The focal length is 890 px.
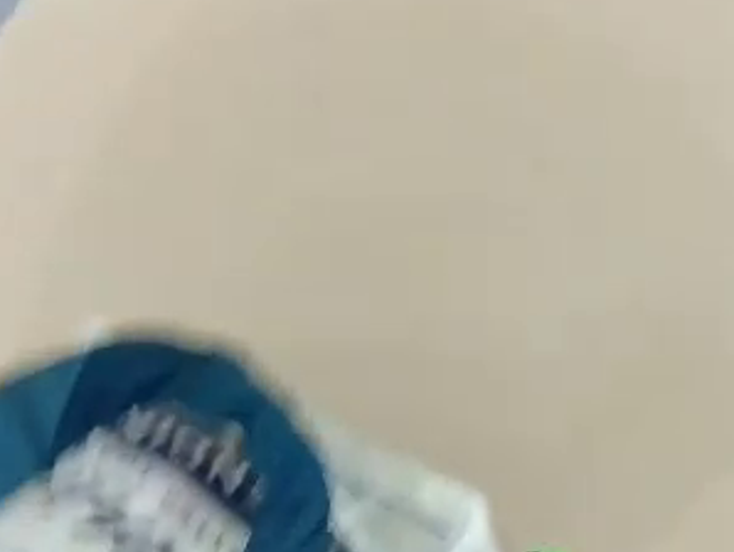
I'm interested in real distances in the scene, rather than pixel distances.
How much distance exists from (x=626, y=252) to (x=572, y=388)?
0.256 ft

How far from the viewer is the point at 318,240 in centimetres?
47.8

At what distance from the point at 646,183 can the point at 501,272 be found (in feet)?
0.31

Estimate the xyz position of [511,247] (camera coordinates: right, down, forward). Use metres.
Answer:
(0.077, -0.016, 0.472)

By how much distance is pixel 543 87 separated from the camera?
47.8 centimetres

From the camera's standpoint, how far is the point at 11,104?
0.49 meters

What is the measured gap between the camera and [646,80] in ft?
1.55

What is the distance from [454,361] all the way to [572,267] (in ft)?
0.27

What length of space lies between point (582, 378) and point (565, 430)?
0.03 meters

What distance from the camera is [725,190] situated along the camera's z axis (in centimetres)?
46.6

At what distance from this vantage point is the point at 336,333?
47.2cm

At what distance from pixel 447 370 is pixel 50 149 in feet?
0.84

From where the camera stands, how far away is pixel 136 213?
48.5 centimetres

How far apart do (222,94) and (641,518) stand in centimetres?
32.4

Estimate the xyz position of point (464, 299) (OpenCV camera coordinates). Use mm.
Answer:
(52, 12, 471)

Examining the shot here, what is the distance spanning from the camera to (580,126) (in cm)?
47.5

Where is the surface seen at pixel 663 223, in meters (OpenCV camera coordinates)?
(0.161, -0.031, 0.468)

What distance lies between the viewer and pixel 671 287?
46.5cm
